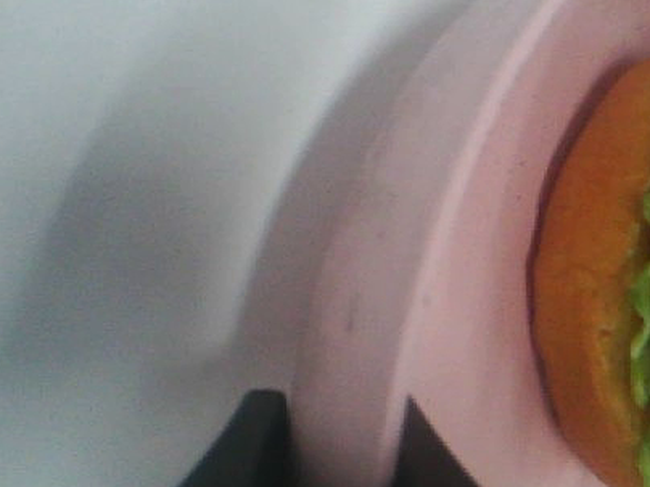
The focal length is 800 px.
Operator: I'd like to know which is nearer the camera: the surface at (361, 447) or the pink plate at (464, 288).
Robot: The surface at (361, 447)
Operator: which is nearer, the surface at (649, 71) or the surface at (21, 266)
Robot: The surface at (21, 266)
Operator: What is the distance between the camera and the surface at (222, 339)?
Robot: 5.4 inches
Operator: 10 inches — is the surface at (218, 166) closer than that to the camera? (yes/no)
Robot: Yes
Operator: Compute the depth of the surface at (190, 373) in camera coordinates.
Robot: 5.3 inches
